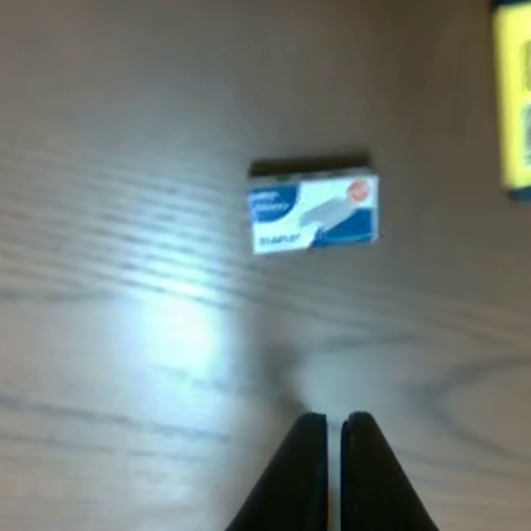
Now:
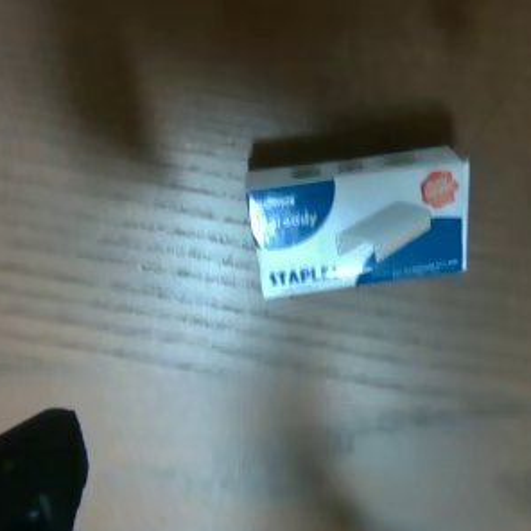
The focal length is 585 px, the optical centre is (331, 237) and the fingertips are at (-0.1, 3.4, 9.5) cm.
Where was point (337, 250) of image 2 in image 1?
[299, 225]
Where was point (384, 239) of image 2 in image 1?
[327, 219]
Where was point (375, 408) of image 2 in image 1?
[319, 333]
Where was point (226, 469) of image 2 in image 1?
[220, 372]
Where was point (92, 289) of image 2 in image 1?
[147, 247]
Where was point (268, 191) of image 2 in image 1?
[260, 189]
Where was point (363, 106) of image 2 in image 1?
[317, 143]
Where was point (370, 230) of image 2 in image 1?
[318, 214]
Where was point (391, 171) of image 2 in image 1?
[332, 179]
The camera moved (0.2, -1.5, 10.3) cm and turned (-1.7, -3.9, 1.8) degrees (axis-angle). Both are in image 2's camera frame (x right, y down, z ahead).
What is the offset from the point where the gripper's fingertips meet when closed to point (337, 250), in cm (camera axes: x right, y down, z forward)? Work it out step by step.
Match in image 1: (299, 225)
Lens distortion: small
With the camera's turn undone = (299, 225) rotated by (1.7, 3.9, -1.8) degrees = (338, 208)
Parallax in y = 208 - 250 = -42 px
Pixels from centre = 208 - 237 = -29 px
Depth = (focal length * move down - pixels from centre * move ahead) / parallax = (585 * (-1.5) - (-29) * 10.3) / (-42) = (-877.5 - (-298.7)) / (-42) = -578.8 / (-42) = 13.8 cm
Right of the camera = (x - centre x) * depth / focal length = (337 - 331) * 13.8 / 585 = 0.1 cm
Down from the camera = (y - centre y) * depth / focal length = (250 - 237) * 13.8 / 585 = 0.3 cm
Offset = (right, down, depth) - fingertips = (0.1, 0.3, 13.8) - (-0.1, 3.4, 9.5) = (0.2, -3.1, 4.3) cm
Would closing now pinch that exact spot? no
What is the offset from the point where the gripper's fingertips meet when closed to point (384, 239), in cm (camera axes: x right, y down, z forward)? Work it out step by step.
Match in image 1: (327, 219)
Lens distortion: small
With the camera's turn undone = (327, 219) rotated by (1.7, 3.9, -1.8) degrees = (366, 201)
Parallax in y = 201 - 239 = -38 px
Pixels from centre = 201 - 237 = -36 px
Depth = (focal length * move down - pixels from centre * move ahead) / parallax = (585 * (-1.5) - (-36) * 10.3) / (-38) = (-877.5 - (-370.8)) / (-38) = -506.7 / (-38) = 13.3 cm
Right of the camera = (x - centre x) * depth / focal length = (384 - 331) * 13.3 / 585 = 1.2 cm
Down from the camera = (y - centre y) * depth / focal length = (239 - 237) * 13.3 / 585 = 0.0 cm
Offset = (right, down, depth) - fingertips = (1.2, 0.0, 13.3) - (-0.1, 3.4, 9.5) = (1.3, -3.4, 3.8) cm
Would closing now pinch that exact spot? no
